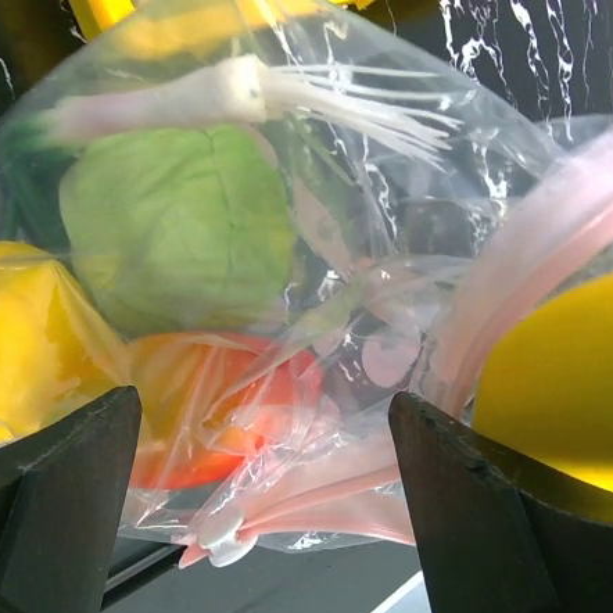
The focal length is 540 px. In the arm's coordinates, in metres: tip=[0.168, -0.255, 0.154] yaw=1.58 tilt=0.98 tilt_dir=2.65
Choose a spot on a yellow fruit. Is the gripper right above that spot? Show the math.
Yellow fruit: at (10, 350)
Going straight down, the gripper lands at: (194, 389)
Gap right in the picture ≈ -0.052 m
Gap up in the picture ≈ 0.013 m
Picture right, in the arm's axes = (cos(yaw), sin(yaw)) = (cos(1.58), sin(1.58)) = (-0.009, 1.000)
Picture up, in the arm's axes = (-sin(yaw), cos(yaw)) = (-1.000, -0.009)
Move = gap right × picture right + gap up × picture up = -0.052 × (-0.009, 1.000) + 0.013 × (-1.000, -0.009) = (-0.013, -0.052) m
New position = tip + move = (0.168, -0.255) + (-0.013, -0.052) = (0.155, -0.307) m
Distance to move = √((-0.013)² + (-0.052)²) = 0.054 m
Lined up (within 0.02 m)? 0.054 ≥ 0.02, so no
